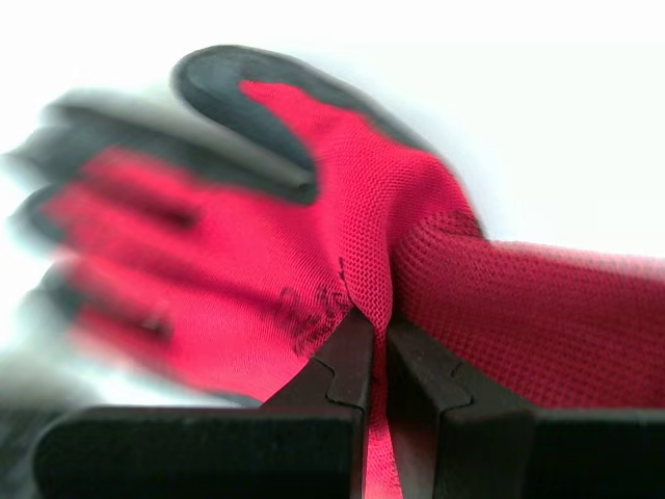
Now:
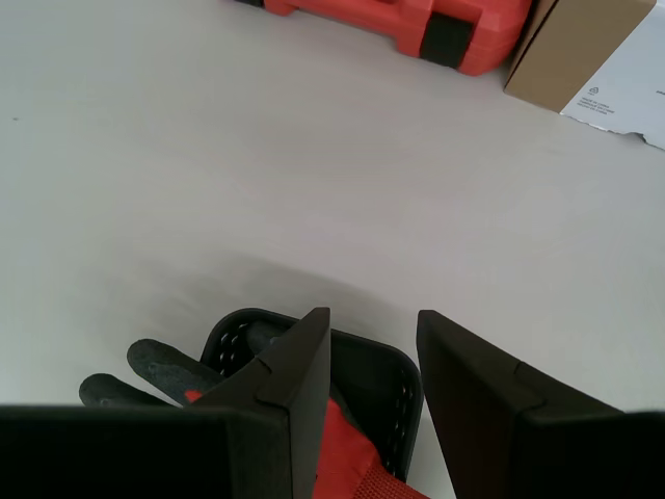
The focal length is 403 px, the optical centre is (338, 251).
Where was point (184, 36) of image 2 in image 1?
out of view
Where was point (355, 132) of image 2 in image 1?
out of view
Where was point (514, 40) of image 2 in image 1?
out of view
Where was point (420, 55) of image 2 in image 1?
out of view
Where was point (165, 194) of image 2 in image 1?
out of view
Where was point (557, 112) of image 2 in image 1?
out of view
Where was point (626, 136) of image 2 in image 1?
out of view
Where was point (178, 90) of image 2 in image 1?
out of view
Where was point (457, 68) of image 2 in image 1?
out of view
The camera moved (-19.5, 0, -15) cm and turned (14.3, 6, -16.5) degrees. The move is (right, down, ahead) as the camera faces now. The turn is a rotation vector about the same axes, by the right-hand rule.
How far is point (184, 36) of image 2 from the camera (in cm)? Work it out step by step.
Match in image 1: out of view, so can't triangulate
Depth ≈ 36.3 cm
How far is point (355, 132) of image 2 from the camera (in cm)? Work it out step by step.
Match in image 1: out of view, so can't triangulate
Depth ≈ 33.7 cm
